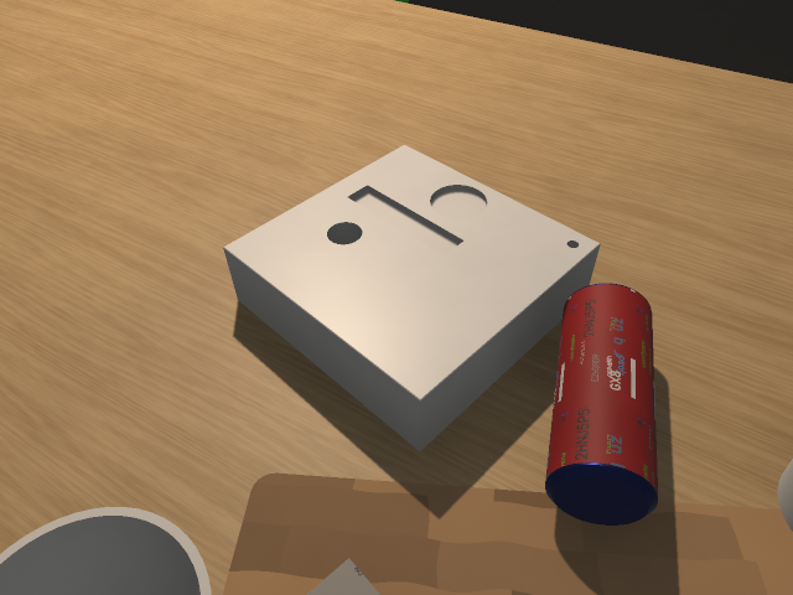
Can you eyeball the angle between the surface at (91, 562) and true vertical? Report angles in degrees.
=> 27 degrees
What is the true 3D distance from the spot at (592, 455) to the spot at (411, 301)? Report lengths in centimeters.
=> 13.5cm
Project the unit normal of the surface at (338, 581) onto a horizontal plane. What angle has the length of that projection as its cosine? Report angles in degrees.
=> 90 degrees
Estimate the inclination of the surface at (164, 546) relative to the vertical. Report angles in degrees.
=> 22 degrees
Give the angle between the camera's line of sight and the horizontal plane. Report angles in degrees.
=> 45 degrees
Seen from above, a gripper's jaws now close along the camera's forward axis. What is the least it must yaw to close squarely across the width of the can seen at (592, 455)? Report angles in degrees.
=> 75 degrees
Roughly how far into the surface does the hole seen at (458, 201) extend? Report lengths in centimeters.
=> 0.5cm
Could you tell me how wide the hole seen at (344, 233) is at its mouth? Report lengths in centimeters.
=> 2.4cm
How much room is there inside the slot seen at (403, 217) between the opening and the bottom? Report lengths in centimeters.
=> 0.6cm
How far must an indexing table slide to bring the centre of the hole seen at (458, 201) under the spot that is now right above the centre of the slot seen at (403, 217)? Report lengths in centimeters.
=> 4.3cm
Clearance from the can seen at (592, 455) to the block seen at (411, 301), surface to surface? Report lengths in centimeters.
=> 0.6cm
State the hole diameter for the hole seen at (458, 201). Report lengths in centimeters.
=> 4.0cm
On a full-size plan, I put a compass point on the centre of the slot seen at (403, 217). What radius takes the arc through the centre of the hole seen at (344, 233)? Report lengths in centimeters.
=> 4.2cm
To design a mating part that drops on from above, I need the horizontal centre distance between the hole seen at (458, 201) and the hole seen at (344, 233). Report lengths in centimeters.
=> 8.6cm
